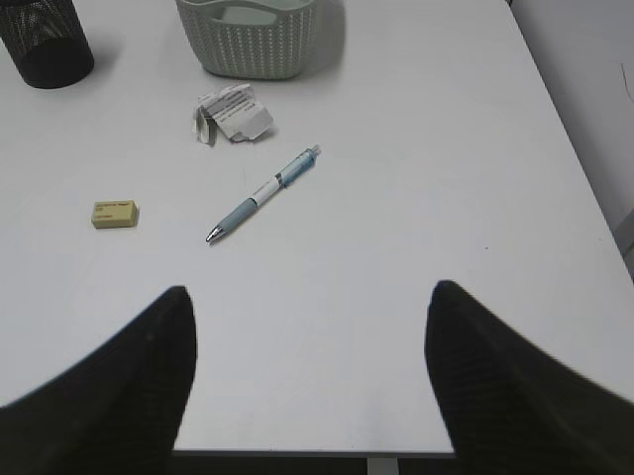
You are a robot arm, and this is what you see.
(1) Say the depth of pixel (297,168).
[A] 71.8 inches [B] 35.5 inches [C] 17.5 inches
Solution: [C] 17.5 inches
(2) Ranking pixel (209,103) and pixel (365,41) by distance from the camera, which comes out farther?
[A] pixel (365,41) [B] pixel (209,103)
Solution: [A] pixel (365,41)
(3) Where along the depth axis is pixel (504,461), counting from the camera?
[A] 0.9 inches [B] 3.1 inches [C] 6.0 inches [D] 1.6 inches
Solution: [B] 3.1 inches
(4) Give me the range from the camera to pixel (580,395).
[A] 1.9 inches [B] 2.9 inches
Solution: [B] 2.9 inches
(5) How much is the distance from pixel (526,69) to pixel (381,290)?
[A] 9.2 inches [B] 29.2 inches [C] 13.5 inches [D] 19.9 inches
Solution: [C] 13.5 inches
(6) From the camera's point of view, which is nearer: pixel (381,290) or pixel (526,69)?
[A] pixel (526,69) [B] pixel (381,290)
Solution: [B] pixel (381,290)
